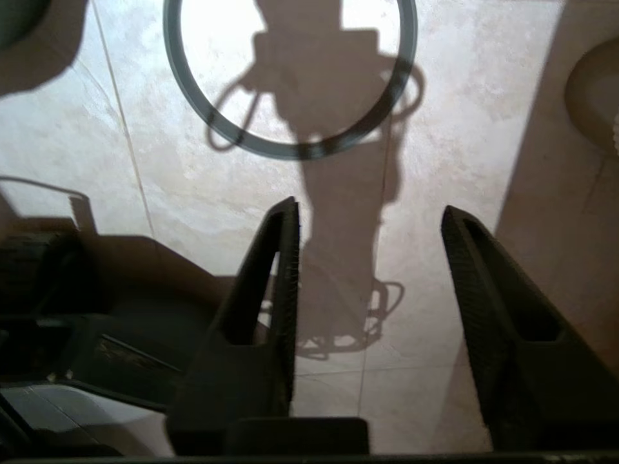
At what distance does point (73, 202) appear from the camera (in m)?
0.538

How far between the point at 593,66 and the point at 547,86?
5.1 centimetres

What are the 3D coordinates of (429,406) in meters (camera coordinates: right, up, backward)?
(0.242, -0.352, -0.813)

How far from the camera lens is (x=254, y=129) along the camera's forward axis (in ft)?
1.615

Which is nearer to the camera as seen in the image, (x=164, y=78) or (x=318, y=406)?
(x=164, y=78)

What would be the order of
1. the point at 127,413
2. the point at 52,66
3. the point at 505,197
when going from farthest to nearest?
the point at 505,197, the point at 52,66, the point at 127,413

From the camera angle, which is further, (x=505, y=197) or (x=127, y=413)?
(x=505, y=197)

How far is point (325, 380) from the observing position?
749 mm

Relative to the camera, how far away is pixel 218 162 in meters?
0.514

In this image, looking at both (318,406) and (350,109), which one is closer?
(350,109)

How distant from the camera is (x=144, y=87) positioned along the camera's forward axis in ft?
1.519

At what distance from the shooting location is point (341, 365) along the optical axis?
2.392ft

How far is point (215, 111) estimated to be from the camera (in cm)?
47.7

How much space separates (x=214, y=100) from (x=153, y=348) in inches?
10.80

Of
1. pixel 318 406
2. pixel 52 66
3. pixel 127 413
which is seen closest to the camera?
pixel 127 413

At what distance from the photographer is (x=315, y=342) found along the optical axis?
2.283 ft

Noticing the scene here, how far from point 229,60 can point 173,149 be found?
0.413ft

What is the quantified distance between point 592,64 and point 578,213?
8.99 inches

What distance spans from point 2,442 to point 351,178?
0.427 metres

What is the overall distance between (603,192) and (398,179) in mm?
310

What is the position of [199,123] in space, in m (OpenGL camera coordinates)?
(-0.125, 0.125, -0.486)

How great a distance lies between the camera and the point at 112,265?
1.953ft

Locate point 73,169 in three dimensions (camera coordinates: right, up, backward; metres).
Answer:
(-0.280, 0.075, -0.512)
